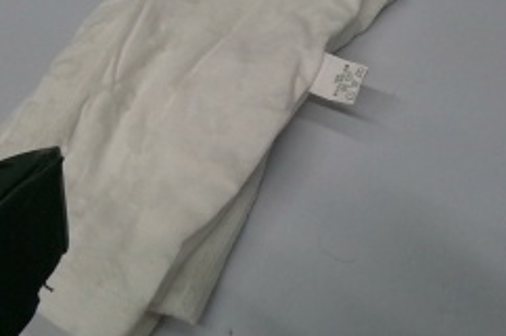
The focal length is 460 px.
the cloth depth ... 207 mm
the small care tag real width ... 20 mm
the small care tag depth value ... 210 mm
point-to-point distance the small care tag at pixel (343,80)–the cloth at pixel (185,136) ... 77 mm
